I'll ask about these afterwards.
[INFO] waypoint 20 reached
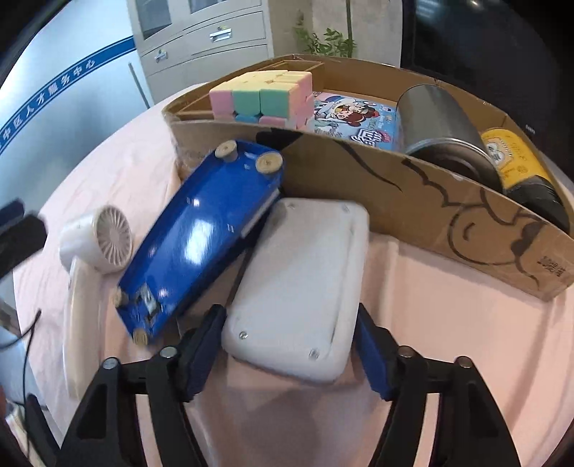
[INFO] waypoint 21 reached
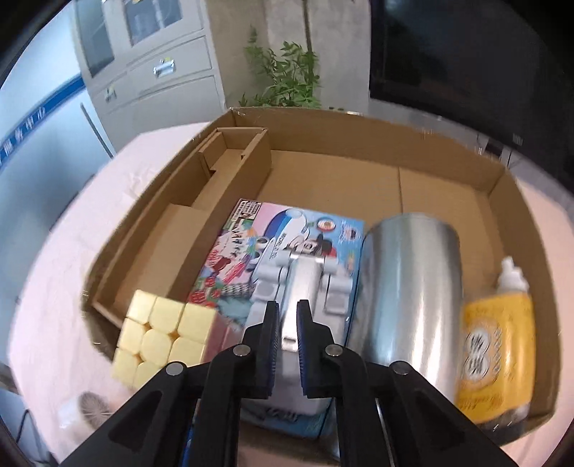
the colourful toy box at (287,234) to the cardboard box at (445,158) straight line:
27.2 cm
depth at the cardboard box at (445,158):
24.9 cm
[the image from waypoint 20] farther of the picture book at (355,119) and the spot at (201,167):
The picture book at (355,119)
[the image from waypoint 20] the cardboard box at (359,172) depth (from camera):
11.8 cm
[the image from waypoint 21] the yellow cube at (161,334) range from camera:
10.5 cm
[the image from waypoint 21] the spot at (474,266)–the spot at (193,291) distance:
31.4 cm
